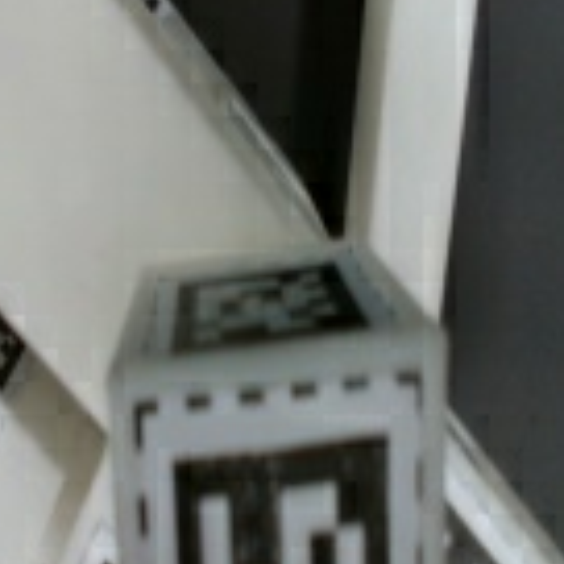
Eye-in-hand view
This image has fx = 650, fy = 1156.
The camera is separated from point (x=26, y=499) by thirteen centimetres.
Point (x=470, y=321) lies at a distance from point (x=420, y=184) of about five centimetres.
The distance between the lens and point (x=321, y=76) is nineteen centimetres.
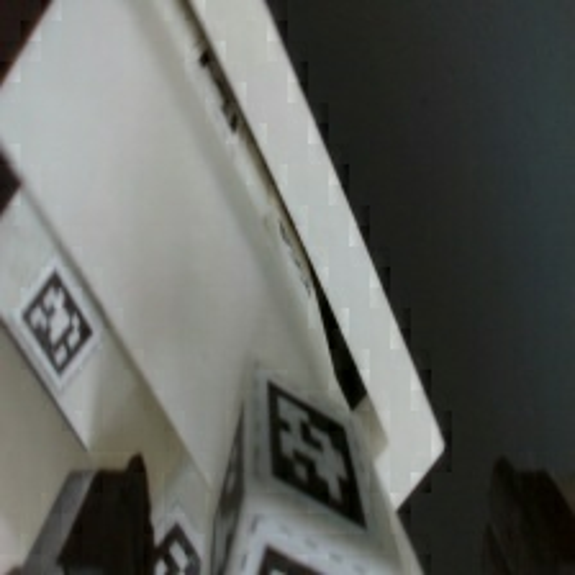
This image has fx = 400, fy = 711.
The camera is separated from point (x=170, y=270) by nine centimetres.
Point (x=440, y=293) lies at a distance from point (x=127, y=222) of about seventeen centimetres.
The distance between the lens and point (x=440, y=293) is twenty-one centimetres.
